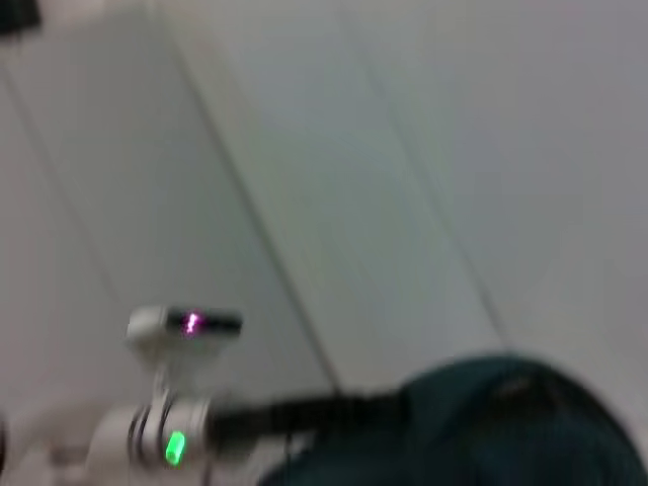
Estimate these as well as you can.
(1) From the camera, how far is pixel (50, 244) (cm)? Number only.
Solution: 144.8
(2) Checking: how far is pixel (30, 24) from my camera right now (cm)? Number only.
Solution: 356.6
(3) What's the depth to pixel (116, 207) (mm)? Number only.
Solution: 1486
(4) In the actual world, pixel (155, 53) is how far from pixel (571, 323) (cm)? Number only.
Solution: 126.9
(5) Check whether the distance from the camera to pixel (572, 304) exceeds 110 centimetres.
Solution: Nope.
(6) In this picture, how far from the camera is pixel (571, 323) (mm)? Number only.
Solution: 611
